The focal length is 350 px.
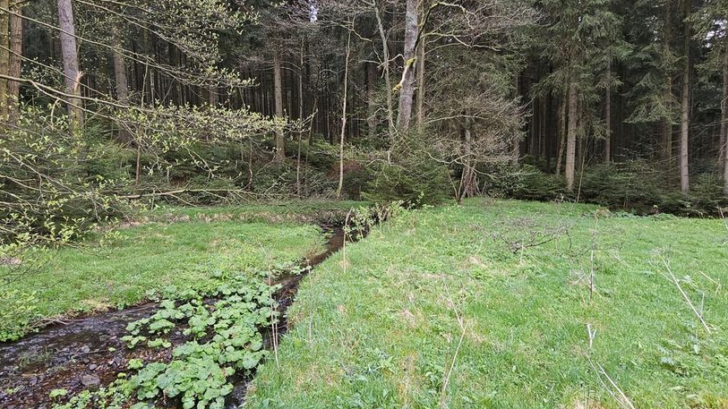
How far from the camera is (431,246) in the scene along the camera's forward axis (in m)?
7.55

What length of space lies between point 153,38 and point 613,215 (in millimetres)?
25152

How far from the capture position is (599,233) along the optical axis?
28.4 ft

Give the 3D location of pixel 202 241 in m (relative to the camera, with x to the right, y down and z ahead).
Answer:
(-4.00, 0.90, 8.67)

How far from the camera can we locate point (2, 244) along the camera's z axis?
2.85 metres

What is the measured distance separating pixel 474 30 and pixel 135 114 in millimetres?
12236

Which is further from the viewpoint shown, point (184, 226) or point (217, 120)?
point (184, 226)

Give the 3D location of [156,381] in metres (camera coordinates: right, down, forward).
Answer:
(-2.04, 1.74, 3.46)

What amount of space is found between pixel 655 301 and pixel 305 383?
4.37 meters

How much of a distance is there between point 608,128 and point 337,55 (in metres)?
15.0

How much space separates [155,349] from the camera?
4218mm

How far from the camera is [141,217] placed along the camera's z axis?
9.98 m

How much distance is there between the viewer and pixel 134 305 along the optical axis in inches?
214

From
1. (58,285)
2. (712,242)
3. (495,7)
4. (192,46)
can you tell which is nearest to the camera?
(192,46)

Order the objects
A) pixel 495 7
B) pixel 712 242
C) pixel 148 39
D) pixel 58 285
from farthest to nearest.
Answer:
1. pixel 148 39
2. pixel 495 7
3. pixel 712 242
4. pixel 58 285

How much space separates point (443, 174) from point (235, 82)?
29.2 feet

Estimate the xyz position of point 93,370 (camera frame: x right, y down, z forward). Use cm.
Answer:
(-292, 179, 380)

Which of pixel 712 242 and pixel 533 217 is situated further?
pixel 533 217

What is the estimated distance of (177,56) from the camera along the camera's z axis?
70.1 ft

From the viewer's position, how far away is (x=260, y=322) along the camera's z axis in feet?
15.7

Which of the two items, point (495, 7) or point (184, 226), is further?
point (495, 7)

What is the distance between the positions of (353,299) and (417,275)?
4.05 ft

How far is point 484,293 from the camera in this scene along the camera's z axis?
4915 mm
